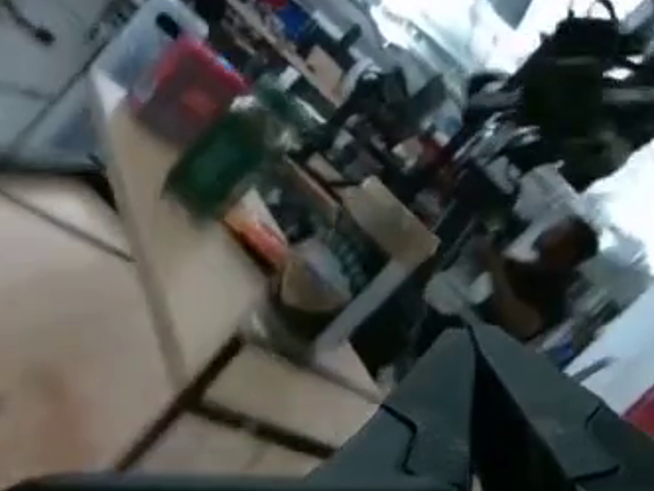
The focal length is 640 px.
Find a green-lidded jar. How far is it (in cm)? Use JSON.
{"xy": [215, 170], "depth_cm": 43.2}
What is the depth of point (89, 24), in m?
4.60
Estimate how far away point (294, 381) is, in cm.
33.8
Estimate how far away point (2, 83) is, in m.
2.94
